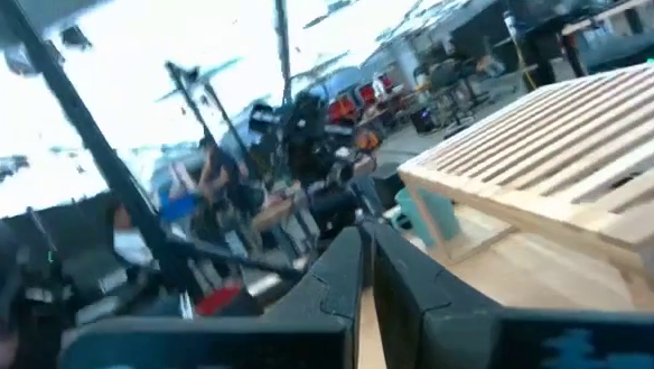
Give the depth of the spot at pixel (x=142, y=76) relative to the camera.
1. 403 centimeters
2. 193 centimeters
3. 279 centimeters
1.
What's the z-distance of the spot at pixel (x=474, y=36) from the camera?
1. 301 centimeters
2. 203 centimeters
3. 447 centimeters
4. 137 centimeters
3.
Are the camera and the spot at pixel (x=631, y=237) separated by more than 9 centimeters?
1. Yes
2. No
1.
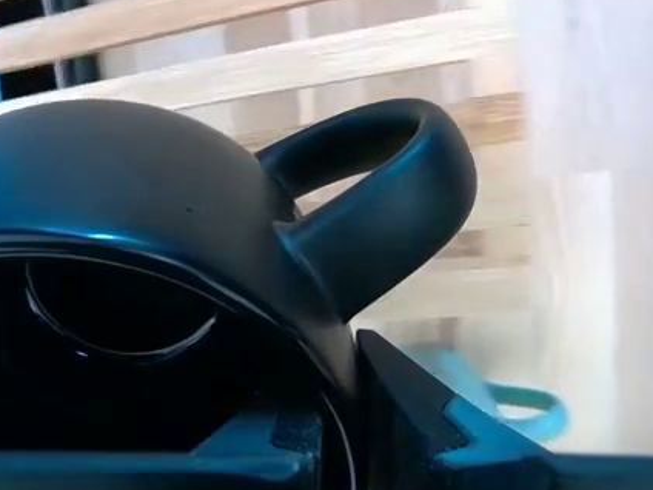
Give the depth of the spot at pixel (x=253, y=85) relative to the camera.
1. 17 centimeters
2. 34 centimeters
1.
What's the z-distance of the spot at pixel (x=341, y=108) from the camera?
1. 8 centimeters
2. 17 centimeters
2.
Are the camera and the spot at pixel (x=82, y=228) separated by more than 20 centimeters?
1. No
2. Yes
1.
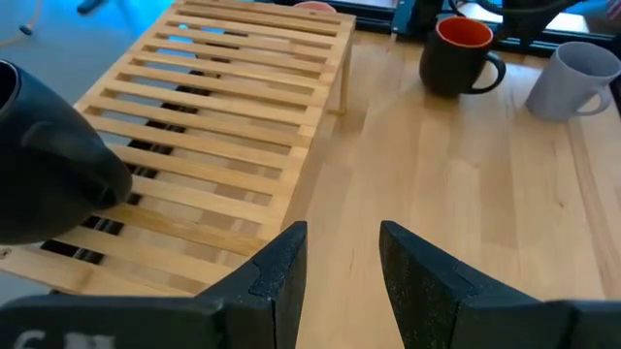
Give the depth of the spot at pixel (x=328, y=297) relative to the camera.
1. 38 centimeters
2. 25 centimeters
1.
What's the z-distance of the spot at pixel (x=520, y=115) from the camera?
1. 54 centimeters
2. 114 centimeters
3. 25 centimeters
1.
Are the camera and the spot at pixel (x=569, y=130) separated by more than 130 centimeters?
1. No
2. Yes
1.
